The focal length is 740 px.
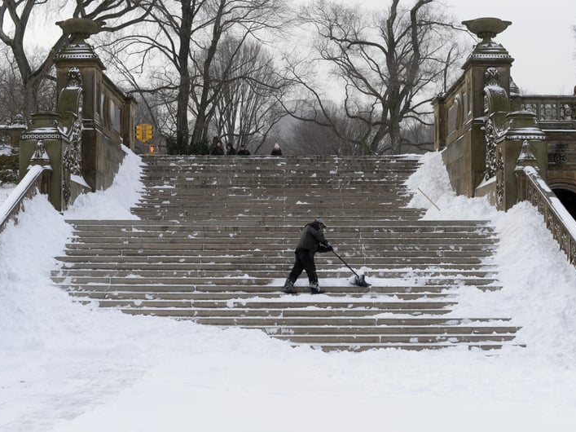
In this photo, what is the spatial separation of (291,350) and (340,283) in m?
2.49

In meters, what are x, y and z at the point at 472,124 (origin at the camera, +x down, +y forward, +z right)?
(-2.27, 18.32, 4.56)

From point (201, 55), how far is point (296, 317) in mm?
34977

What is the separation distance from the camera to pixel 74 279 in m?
13.1

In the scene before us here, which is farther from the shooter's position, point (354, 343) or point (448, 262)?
point (448, 262)

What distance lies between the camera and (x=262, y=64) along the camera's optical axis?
48.1 m

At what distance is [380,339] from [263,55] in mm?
40017

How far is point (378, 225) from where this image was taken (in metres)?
15.6

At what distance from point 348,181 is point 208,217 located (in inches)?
190

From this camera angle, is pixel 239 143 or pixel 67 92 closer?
pixel 67 92

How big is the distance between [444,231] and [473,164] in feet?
11.9

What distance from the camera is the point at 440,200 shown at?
766 inches

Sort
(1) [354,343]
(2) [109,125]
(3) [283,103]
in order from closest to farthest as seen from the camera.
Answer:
1. (1) [354,343]
2. (2) [109,125]
3. (3) [283,103]

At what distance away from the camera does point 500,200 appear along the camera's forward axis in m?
16.0

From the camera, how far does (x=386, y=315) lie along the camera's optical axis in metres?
12.0

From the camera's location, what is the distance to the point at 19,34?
1221 inches

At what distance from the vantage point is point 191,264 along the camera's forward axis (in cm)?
1371

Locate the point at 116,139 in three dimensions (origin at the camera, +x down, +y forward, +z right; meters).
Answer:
(-2.17, 21.02, -4.87)

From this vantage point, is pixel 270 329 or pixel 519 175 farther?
pixel 519 175

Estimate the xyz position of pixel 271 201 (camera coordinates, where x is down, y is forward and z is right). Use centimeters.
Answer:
(-38, 1975, -44)

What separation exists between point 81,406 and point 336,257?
742cm

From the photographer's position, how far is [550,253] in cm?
1320

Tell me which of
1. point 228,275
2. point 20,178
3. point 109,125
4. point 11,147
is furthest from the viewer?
point 11,147
